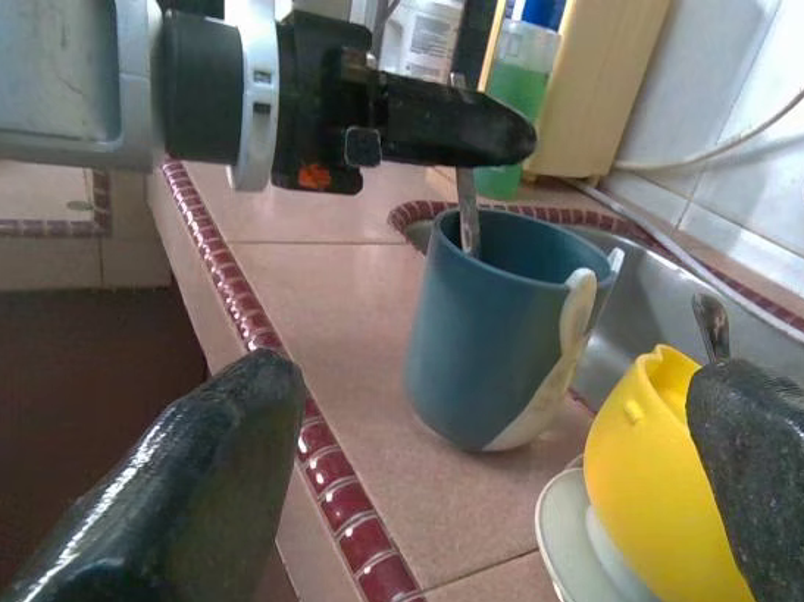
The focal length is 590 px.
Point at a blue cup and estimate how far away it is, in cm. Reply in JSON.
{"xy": [506, 316], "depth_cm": 23.4}
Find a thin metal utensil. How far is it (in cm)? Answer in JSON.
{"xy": [469, 228], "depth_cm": 27.5}
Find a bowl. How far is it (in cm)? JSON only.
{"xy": [650, 491], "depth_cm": 16.5}
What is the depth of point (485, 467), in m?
0.276
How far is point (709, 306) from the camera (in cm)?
27.9
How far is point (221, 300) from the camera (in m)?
0.360
